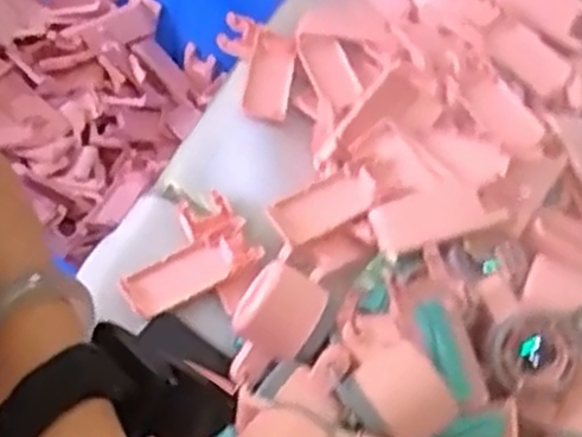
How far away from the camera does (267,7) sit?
910 mm

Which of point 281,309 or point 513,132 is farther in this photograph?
point 513,132

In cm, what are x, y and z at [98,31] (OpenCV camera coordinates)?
(-21.9, -21.2, 99.7)

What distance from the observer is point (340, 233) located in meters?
0.651

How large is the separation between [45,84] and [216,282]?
458 mm

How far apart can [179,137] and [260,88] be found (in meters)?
0.268

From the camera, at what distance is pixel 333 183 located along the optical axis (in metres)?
0.662

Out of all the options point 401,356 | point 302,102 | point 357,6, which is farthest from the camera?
point 357,6

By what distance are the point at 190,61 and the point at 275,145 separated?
0.317 meters

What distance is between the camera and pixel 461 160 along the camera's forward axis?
2.185 feet

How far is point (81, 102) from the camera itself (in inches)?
39.35

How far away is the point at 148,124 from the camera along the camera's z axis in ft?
3.259

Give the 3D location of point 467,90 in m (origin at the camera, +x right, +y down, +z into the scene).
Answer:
(0.143, -0.103, 0.717)

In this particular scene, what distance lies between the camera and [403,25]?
803 mm

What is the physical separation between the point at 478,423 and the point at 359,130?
0.247 metres

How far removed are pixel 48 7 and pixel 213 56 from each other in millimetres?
195

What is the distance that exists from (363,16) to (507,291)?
1.219 ft

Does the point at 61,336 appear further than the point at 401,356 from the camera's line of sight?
No

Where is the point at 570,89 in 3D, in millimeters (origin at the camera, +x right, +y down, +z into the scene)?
(231, -107, 736)

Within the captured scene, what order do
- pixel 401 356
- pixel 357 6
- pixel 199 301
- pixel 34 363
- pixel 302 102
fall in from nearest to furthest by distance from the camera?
1. pixel 34 363
2. pixel 401 356
3. pixel 199 301
4. pixel 302 102
5. pixel 357 6

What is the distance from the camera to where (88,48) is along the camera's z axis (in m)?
0.999

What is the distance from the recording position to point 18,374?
0.334m
